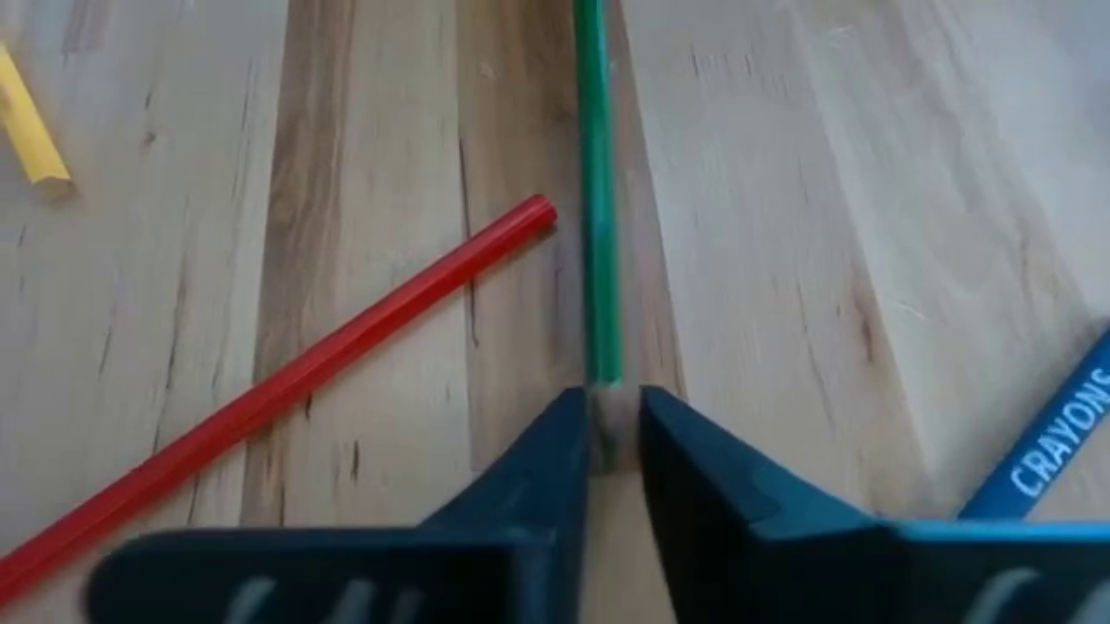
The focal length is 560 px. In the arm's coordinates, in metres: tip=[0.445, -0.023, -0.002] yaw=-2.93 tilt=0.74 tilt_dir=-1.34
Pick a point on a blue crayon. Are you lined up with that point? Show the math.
Blue crayon: at (1050, 442)
Going straight down, the gripper lands at: (620, 409)
Gap right in the picture ≈ 0.078 m
Gap up in the picture ≈ -0.007 m
Picture right, in the arm's axes = (cos(yaw), sin(yaw)) = (cos(-2.93), sin(-2.93)) = (-0.978, -0.210)
Picture up, in the arm's axes = (-sin(yaw), cos(yaw)) = (0.210, -0.978)
Move = gap right × picture right + gap up × picture up = 0.078 × (-0.978, -0.210) + (-0.007) × (0.210, -0.978) = (-0.078, -0.010) m
Goal = tip + move = (0.445, -0.023) + (-0.078, -0.010) = (0.367, -0.033) m
Distance to move = √((-0.078)² + (-0.010)²) = 0.079 m
Lined up (within 0.02 m)? 0.079 ≥ 0.02, so no
